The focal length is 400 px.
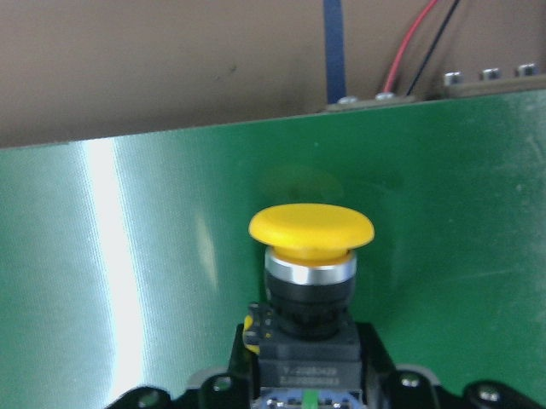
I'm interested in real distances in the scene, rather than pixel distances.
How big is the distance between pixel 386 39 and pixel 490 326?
0.151 m

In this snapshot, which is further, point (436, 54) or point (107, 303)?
point (436, 54)

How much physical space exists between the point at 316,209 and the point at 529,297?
3.95 inches

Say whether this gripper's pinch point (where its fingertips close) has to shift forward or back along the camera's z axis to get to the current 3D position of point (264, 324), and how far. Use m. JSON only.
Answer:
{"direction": "back", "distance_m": 0.026}

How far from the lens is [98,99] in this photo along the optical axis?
8.73 inches

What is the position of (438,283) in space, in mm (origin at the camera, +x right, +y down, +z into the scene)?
(67, 33, 164)

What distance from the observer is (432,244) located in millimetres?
161

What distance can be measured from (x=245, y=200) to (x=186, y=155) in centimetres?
2.9

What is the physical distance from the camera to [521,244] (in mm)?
160

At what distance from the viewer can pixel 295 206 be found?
14.4 cm

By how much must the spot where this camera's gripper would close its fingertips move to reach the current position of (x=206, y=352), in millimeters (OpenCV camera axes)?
(-41, 6, 11)

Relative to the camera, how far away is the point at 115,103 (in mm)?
222

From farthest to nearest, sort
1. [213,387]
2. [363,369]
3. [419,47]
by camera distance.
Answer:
[419,47] > [363,369] > [213,387]

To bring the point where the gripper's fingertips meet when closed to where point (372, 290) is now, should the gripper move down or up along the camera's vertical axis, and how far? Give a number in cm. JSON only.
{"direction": "up", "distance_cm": 2.2}

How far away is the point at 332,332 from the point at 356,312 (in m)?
0.042

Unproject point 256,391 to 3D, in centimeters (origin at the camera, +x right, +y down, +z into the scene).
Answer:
(-0.6, 6.0, 12.7)

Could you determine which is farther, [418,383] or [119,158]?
[119,158]

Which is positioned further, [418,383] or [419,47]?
[419,47]

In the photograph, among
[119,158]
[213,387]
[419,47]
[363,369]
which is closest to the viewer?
[213,387]

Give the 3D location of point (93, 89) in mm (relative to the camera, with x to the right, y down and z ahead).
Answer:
(-101, -64, 221)

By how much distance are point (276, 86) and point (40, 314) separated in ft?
0.523

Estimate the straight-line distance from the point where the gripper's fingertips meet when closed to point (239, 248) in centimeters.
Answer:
4.8

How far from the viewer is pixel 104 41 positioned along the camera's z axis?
0.216 meters

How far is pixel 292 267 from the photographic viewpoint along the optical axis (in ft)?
0.403

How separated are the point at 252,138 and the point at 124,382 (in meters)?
0.120

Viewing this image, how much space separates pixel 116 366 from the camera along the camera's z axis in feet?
0.567

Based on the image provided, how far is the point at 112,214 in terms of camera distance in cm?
16.1
